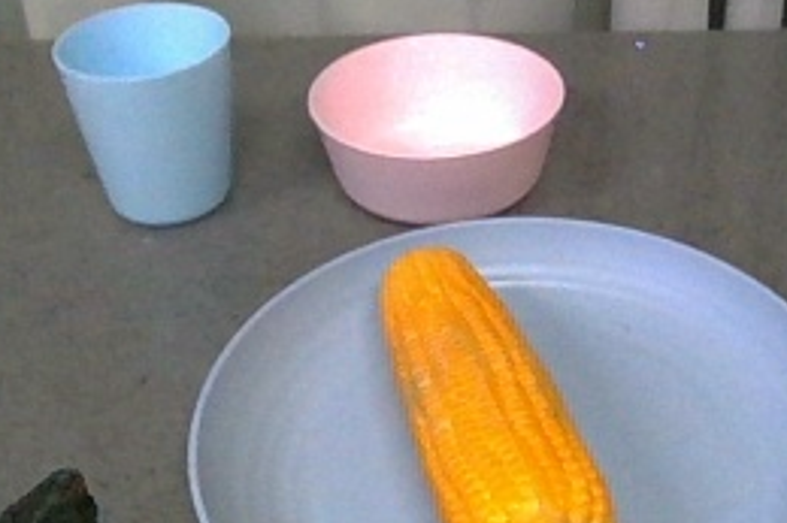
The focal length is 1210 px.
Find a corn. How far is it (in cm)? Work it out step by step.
Location: (522, 488)
Edges: (422, 461), (557, 393)
Span in the image = √((557 - 422)² + (461 - 393)²) = 151 px
Real span ≈ 4.8 cm
Distance = focal length · real span / span in the image = 1210 · 4.8 / 151 = 38.5 cm
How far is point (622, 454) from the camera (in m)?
0.421
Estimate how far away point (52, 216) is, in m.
0.563
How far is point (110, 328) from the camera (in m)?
0.494
